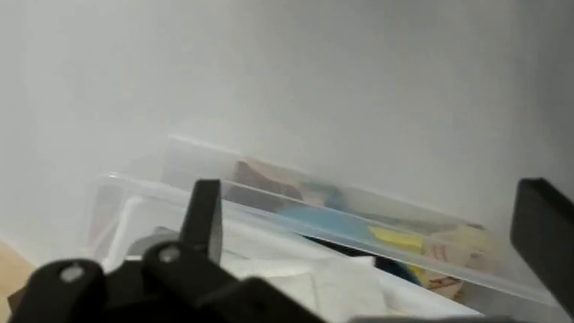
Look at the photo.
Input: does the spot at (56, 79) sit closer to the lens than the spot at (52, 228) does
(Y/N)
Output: Y
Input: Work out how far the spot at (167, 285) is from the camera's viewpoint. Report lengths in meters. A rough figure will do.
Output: Maybe 0.11 m.
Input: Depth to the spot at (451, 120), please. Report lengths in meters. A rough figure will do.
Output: Roughly 0.43 m.
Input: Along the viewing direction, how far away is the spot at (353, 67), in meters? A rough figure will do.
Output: It's 0.41 m away.
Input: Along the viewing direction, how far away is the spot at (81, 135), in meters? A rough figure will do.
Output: Around 0.46 m.
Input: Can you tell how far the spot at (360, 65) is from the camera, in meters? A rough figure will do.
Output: That's 0.41 m.
